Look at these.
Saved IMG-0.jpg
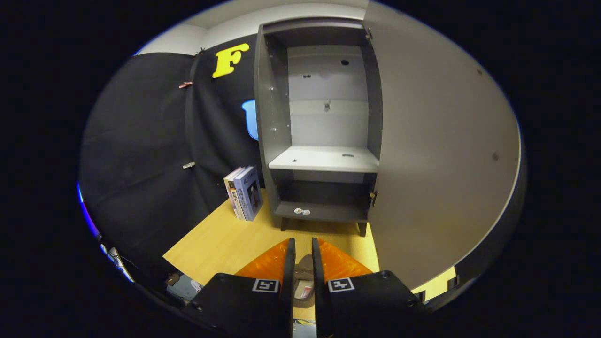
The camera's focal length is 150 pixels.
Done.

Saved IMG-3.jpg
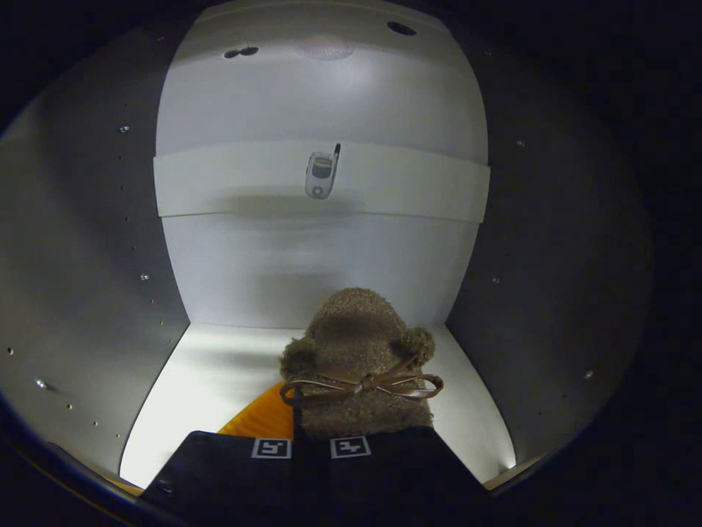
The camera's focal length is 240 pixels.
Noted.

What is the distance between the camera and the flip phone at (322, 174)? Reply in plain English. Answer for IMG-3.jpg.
Looks like 188 millimeters.
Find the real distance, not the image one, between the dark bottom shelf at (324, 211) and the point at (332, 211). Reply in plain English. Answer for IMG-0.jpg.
Somewhere around 28 millimeters.
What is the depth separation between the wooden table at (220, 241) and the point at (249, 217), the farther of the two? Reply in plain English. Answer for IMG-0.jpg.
Around 143 millimeters deeper.
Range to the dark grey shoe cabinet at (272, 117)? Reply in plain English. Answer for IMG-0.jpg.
About 457 millimeters from the camera.
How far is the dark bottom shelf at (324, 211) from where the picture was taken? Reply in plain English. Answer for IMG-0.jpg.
About 510 millimeters.
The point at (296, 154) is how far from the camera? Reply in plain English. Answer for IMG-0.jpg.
About 553 millimeters.
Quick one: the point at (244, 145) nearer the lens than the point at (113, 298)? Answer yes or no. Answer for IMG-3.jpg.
No
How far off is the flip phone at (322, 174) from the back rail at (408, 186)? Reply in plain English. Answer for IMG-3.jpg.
About 78 millimeters, straight-line.
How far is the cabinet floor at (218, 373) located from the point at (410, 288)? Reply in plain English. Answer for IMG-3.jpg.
Best guess: 220 millimeters.
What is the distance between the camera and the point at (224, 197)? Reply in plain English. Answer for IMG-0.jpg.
I'd say 1018 millimeters.
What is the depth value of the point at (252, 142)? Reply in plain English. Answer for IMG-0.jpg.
838 millimeters or so.
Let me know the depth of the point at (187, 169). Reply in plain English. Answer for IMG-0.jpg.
804 millimeters or so.
